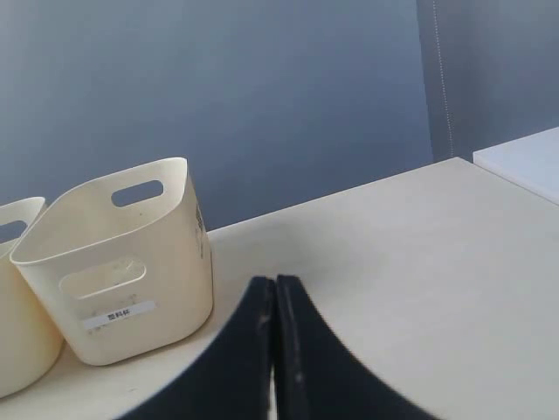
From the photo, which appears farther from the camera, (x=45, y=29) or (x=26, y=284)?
(x=45, y=29)

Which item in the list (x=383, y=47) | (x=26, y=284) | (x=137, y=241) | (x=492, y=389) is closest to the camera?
(x=492, y=389)

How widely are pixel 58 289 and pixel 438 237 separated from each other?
412 mm

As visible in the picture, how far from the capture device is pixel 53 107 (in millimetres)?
882

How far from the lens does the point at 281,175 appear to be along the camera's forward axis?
3.279 ft

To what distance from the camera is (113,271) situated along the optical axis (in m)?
0.631

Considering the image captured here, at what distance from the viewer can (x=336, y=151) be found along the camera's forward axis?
0.997 m

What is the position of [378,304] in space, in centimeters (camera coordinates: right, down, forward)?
(10.2, 11.3, 43.6)

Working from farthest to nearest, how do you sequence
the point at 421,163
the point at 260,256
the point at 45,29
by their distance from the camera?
the point at 421,163
the point at 45,29
the point at 260,256

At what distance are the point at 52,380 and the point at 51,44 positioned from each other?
2.137 ft

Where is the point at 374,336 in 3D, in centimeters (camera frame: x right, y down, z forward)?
(8.9, 13.3, 39.8)

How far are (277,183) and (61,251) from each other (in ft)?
1.812

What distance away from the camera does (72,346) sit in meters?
0.451

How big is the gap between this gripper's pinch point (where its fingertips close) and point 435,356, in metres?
0.293

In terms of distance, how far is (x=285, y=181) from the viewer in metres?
1.005

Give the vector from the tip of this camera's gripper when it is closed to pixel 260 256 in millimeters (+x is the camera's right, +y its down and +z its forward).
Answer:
(-23, 55, 458)

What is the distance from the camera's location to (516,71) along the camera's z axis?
0.783m

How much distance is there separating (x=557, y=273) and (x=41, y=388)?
0.528 m

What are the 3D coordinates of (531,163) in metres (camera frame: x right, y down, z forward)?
(0.353, -0.040, 0.606)

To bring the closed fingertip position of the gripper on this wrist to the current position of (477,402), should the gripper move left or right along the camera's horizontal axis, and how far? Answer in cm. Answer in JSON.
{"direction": "right", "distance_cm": 14.5}

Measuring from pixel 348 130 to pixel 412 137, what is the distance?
0.155 meters

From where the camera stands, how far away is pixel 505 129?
2.774ft

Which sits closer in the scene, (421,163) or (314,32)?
(314,32)

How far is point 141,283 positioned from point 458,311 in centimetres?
30.0

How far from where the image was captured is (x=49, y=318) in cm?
47.6

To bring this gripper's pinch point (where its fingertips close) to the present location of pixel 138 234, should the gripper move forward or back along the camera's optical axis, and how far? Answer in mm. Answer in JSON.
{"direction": "forward", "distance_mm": 278}

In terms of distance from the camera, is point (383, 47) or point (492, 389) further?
point (383, 47)
